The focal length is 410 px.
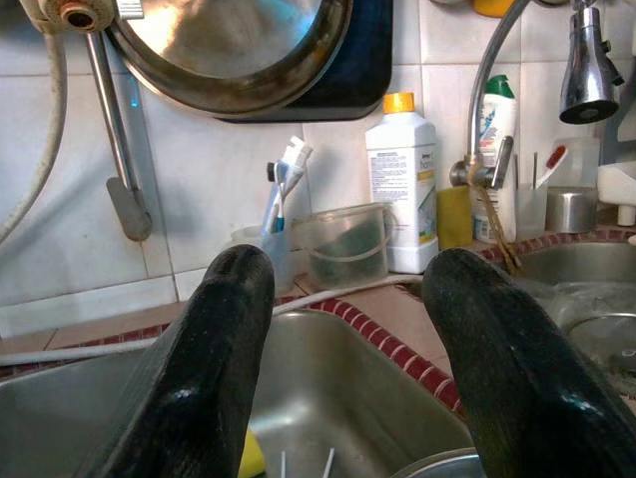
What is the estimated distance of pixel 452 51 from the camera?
60.2 cm

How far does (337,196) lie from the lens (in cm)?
56.9

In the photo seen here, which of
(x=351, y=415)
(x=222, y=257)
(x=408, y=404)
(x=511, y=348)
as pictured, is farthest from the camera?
(x=351, y=415)

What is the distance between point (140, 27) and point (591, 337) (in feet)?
2.214

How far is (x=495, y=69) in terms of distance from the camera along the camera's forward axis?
626mm

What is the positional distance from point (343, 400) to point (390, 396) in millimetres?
101

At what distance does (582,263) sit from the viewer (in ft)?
2.061

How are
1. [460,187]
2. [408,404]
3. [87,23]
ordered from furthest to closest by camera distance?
[460,187], [408,404], [87,23]

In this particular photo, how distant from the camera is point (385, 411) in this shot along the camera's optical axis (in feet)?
1.180

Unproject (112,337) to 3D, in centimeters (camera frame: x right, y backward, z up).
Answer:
(-21.7, -42.0, -10.3)

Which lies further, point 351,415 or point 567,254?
point 567,254

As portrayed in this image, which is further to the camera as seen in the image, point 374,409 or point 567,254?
point 567,254

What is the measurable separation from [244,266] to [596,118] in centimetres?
46.9

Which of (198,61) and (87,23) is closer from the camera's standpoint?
(87,23)

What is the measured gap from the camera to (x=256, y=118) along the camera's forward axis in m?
0.494

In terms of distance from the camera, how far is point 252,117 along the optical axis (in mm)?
489

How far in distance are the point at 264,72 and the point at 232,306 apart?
0.400 meters

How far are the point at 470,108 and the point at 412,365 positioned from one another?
434 millimetres

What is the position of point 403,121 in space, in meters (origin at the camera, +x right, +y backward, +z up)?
(0.106, -0.492, 0.145)

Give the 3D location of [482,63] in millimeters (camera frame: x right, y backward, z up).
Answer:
(234, -563, 250)

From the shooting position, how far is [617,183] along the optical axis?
0.617 meters

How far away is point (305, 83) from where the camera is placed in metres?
0.461

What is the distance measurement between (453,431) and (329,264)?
225mm
